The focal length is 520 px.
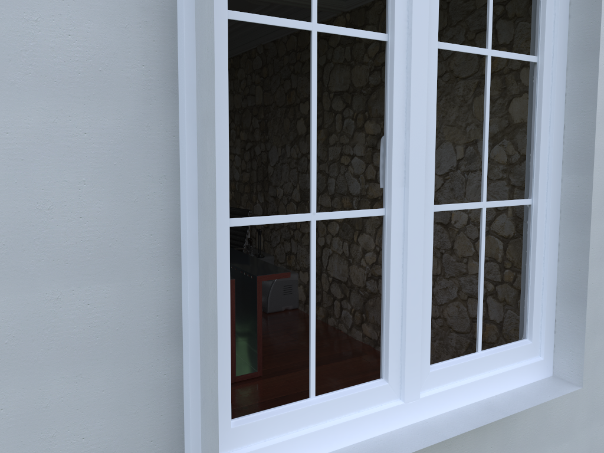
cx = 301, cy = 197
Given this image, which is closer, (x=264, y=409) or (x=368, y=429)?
(x=368, y=429)

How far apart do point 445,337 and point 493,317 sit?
47 centimetres

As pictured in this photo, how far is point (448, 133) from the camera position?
347 cm

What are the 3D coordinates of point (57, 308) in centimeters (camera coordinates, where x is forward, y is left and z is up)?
(130, 61, -28)

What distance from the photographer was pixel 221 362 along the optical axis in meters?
1.40

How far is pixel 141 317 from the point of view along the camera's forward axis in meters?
1.40

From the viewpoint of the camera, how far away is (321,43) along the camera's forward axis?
15.6ft

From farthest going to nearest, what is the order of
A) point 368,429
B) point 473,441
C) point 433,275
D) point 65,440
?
point 433,275
point 473,441
point 368,429
point 65,440

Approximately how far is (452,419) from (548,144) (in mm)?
1094

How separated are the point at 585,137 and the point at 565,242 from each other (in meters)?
0.42

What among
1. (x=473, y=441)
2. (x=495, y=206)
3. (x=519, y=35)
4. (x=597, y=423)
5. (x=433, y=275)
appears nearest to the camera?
(x=495, y=206)

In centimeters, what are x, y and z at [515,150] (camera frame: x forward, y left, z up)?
(304, -124, 27)

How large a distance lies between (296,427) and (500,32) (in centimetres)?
256

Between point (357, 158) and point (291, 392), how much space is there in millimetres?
1924

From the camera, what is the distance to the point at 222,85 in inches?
52.9

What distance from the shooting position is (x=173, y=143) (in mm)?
1412

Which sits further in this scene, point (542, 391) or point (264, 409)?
point (264, 409)

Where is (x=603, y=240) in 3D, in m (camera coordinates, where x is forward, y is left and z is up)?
(2.50, -1.44, -0.21)

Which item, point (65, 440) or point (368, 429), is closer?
point (65, 440)

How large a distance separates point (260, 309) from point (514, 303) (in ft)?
5.45

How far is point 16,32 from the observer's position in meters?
1.21

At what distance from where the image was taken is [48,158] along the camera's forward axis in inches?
49.7

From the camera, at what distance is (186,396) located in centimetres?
138
